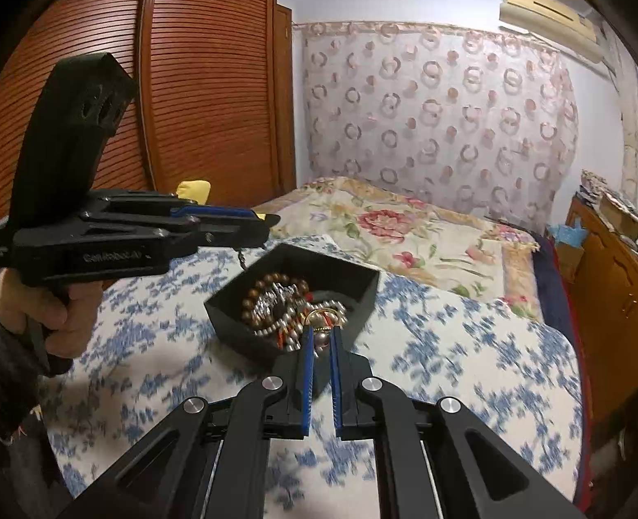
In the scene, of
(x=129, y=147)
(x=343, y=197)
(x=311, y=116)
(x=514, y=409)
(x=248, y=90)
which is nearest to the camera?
(x=514, y=409)

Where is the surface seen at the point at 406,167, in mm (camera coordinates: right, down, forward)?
(706, -757, 1884)

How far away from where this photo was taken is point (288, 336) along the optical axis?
0.23 meters

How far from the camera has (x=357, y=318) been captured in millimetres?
218

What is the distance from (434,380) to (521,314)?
0.65 m

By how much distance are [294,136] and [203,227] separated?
7.502 feet

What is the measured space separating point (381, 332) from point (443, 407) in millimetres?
203

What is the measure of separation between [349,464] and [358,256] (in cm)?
74.3

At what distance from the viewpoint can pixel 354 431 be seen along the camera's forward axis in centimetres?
6.4

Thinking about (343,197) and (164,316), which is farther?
(343,197)

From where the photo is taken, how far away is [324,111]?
197.1 centimetres

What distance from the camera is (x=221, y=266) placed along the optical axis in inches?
14.58

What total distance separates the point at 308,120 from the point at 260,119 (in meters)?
1.11

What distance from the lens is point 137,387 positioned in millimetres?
191

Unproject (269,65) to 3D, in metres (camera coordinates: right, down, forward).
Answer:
(-0.258, -1.011, 1.015)

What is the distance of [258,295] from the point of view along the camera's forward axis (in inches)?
10.84

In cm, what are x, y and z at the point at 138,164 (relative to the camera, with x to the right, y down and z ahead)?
(-66.0, -35.9, 70.6)

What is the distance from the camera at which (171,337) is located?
0.833ft

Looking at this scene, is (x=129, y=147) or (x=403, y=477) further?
(x=129, y=147)

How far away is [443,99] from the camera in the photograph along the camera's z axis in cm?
144.4

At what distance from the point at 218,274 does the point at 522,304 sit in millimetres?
866

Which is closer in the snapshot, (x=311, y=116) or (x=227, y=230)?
(x=227, y=230)

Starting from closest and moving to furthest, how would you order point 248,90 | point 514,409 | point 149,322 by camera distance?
point 514,409, point 149,322, point 248,90
